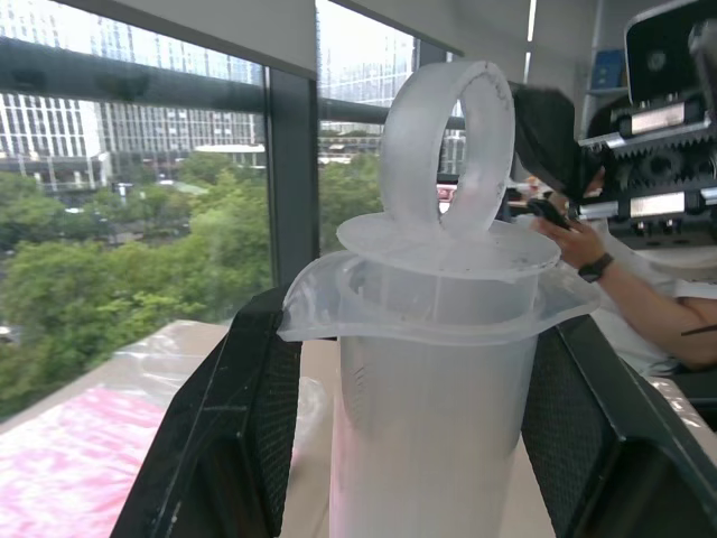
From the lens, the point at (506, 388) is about 2.9 in away.
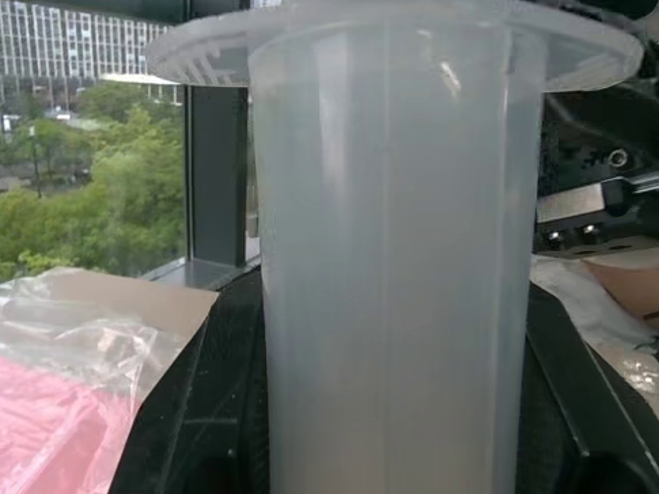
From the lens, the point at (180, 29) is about 2.5 in away.
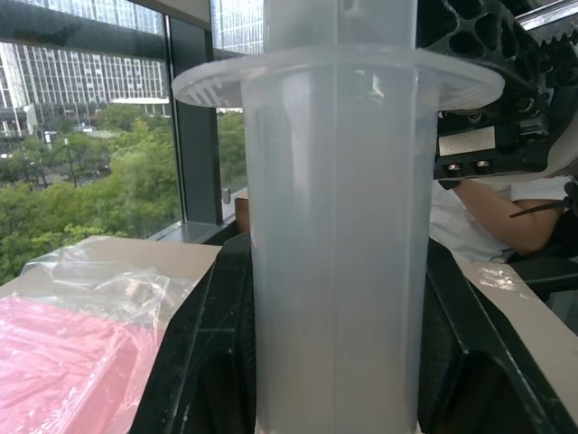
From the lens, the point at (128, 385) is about 11.0 in away.
